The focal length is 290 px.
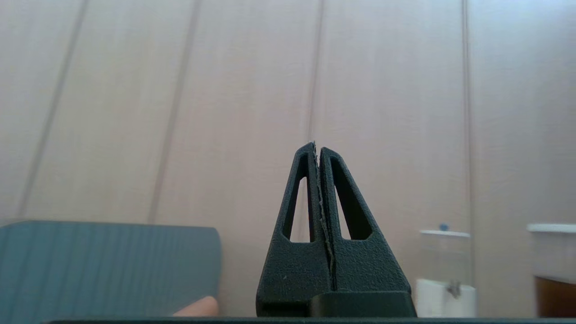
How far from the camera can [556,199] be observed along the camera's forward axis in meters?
0.714

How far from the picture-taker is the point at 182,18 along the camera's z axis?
88.8cm

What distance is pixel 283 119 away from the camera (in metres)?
0.801

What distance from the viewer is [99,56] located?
0.865m

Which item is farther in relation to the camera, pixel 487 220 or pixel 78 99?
pixel 78 99

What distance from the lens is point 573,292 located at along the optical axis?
0.483 metres

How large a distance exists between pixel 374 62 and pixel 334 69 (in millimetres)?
115

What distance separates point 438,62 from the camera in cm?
83.5

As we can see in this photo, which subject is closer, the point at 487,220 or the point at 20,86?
the point at 487,220

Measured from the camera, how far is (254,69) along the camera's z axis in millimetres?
841

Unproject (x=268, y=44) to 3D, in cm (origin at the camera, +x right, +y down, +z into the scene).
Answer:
(-5.4, -34.6, 85.9)

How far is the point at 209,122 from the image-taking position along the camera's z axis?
809mm

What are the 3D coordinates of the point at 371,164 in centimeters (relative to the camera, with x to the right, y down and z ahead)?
(21.6, 0.4, 75.7)

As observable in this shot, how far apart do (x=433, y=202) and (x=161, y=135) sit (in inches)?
28.98

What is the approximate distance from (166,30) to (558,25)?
1133 mm

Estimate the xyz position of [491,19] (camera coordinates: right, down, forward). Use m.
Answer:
(0.600, -0.418, 0.852)

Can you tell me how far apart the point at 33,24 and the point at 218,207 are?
2.629 ft

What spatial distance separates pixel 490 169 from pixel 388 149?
0.270m

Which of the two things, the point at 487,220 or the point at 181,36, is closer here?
the point at 487,220

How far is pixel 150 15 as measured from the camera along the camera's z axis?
0.891 m

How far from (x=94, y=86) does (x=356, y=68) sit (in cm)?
75.7
